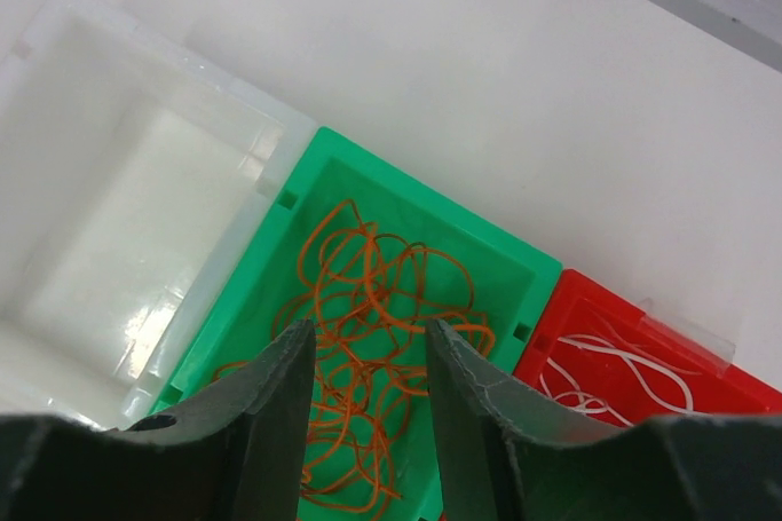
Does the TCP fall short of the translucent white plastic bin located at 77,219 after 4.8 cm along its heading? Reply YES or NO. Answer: YES.
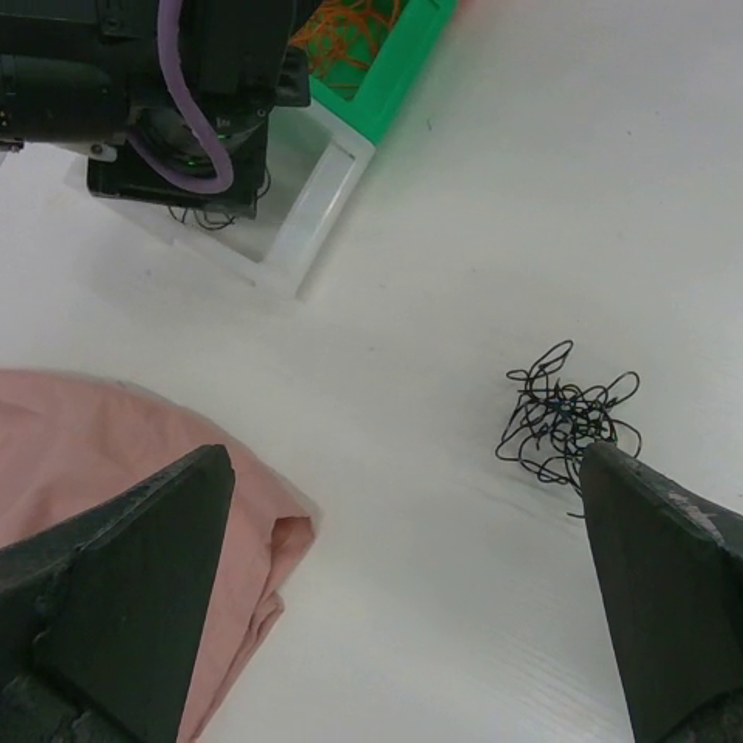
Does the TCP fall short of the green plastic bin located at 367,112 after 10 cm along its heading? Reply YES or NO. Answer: YES.
